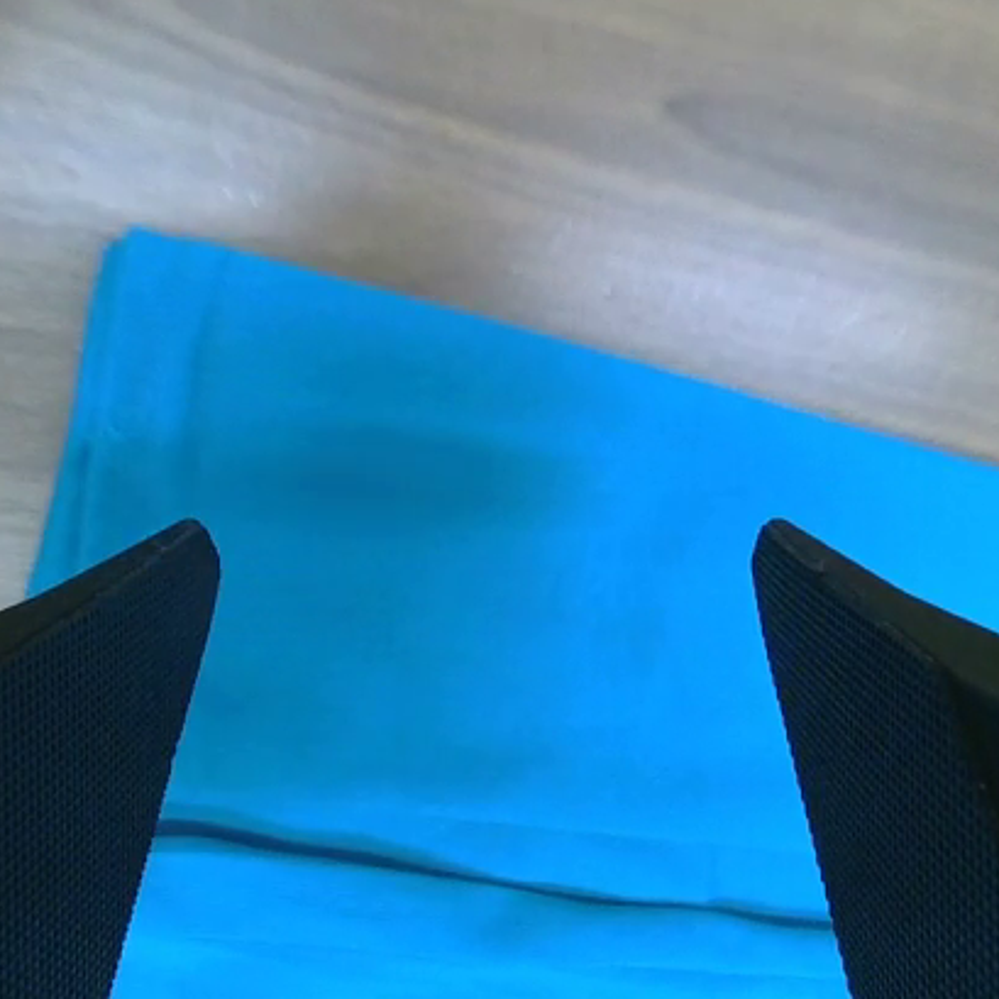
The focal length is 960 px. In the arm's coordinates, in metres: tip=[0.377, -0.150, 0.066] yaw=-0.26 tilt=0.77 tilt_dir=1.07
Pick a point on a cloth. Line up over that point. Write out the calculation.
Cloth: at (482, 760)
Where the gripper would land: (435, 488)
Gap right in the picture ≈ 0.010 m
Gap up in the picture ≈ -0.060 m
Picture right, in the arm's axes = (cos(yaw), sin(yaw)) = (cos(-0.26), sin(-0.26)) = (0.966, -0.257)
Picture up, in the arm's axes = (-sin(yaw), cos(yaw)) = (0.257, 0.966)
Move = gap right × picture right + gap up × picture up = 0.010 × (0.966, -0.257) + (-0.060) × (0.257, 0.966) = (-0.006, -0.061) m
Goal = tip + move = (0.377, -0.150) + (-0.006, -0.061) = (0.371, -0.211) m
Length of the move = √((-0.006)² + (-0.061)²) = 0.061 m
Lined up to begin with (within 0.02 m)? 0.061 ≥ 0.02, so no
